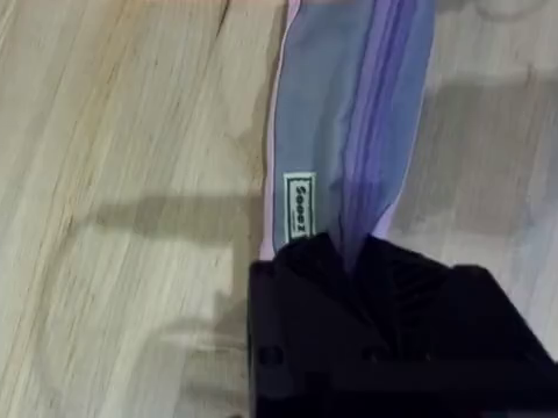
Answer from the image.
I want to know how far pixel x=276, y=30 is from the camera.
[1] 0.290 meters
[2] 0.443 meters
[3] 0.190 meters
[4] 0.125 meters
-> [1] 0.290 meters
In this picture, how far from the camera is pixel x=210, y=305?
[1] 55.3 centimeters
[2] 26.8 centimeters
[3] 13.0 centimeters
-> [2] 26.8 centimeters
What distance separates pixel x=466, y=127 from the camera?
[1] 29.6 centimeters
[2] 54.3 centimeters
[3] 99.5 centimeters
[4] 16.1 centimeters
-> [1] 29.6 centimeters
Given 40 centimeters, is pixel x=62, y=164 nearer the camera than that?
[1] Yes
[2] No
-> [1] Yes
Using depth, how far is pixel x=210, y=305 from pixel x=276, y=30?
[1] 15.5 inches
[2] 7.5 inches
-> [2] 7.5 inches
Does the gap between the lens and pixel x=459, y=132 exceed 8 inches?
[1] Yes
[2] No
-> [1] Yes
